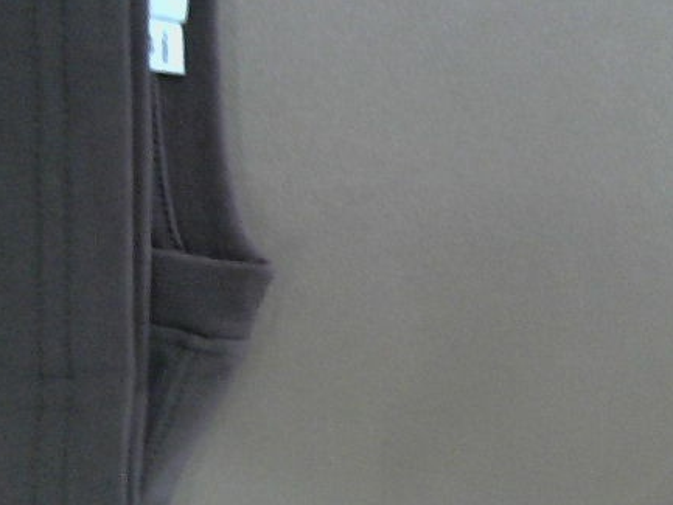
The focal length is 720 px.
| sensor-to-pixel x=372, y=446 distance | 183 millimetres. |
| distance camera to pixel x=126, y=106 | 164 millimetres. |
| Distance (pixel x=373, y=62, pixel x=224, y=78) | 37 millimetres. |
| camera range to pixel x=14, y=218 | 162 millimetres. |
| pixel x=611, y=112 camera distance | 194 millimetres. |
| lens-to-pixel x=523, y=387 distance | 192 millimetres. |
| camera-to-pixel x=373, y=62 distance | 180 millimetres. |
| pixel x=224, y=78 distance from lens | 173 millimetres. |
